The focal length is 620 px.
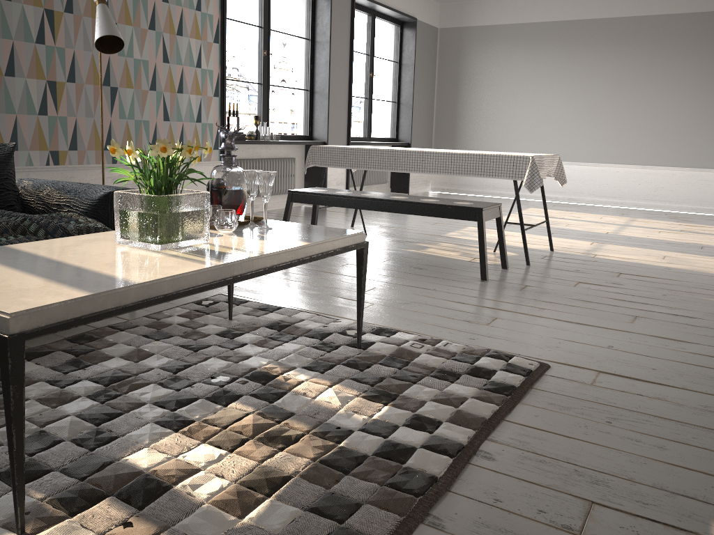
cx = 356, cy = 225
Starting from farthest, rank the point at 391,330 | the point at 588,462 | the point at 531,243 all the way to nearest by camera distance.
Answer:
the point at 531,243, the point at 391,330, the point at 588,462

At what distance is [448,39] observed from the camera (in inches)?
387

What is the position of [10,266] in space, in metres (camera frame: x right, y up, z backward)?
(-0.93, -0.11, -1.65)

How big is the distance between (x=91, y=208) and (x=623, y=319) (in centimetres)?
270

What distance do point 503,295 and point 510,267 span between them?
2.74 feet

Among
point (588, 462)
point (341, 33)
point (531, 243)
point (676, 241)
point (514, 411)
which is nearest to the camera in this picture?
point (588, 462)

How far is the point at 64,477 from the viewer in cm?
154

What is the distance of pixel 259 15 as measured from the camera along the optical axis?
6553 millimetres

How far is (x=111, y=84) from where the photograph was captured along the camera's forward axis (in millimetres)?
4789

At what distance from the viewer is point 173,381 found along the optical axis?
215 cm

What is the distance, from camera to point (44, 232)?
2675 mm

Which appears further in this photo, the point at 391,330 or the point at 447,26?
the point at 447,26

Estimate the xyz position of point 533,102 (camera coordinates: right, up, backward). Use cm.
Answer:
(264, 185, -926)

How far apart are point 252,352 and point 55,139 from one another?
2.87 m

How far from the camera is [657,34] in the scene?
27.3 ft

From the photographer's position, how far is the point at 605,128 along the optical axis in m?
8.78

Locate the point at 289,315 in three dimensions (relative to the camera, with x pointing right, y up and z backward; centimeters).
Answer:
(-33, -43, -296)

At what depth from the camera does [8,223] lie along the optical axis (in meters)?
2.63

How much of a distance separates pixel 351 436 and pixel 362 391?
0.32 meters

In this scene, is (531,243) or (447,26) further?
(447,26)

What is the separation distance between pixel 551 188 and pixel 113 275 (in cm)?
848

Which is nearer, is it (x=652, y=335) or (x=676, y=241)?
(x=652, y=335)

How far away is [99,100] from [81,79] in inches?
8.0
